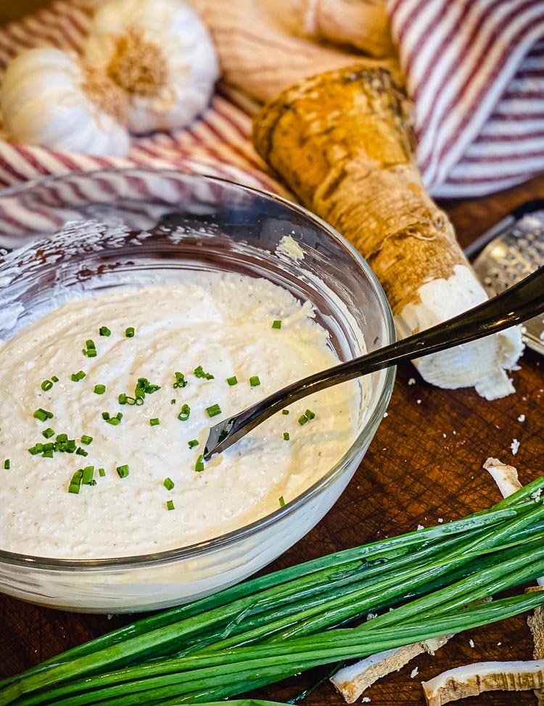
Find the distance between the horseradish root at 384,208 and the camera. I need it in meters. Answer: 0.460 m.
